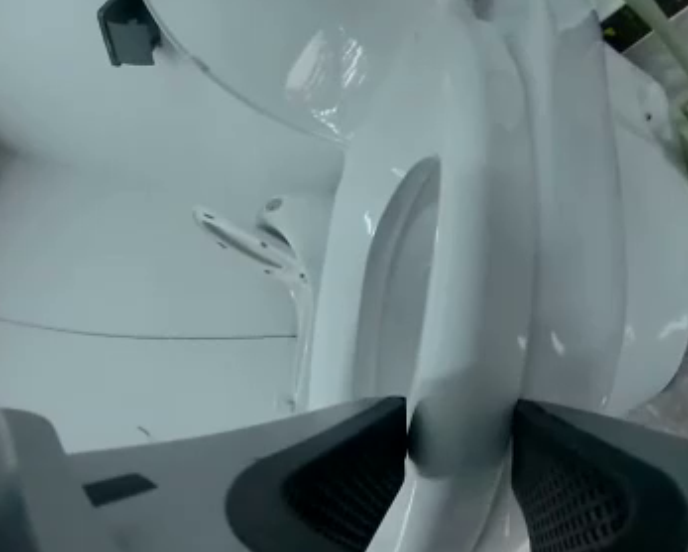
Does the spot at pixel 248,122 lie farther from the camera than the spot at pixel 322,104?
Yes.
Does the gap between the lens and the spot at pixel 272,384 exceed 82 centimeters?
Yes.
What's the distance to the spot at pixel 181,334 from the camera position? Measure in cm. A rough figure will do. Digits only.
155
